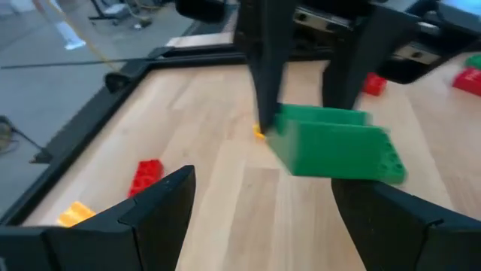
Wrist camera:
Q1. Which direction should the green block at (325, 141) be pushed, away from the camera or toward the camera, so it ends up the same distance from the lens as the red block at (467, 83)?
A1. away from the camera

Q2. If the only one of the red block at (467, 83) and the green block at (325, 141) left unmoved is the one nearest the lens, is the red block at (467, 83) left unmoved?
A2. no

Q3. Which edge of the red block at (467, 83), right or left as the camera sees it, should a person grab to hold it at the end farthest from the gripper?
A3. right

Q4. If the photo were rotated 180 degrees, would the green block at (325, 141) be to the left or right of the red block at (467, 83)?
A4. right

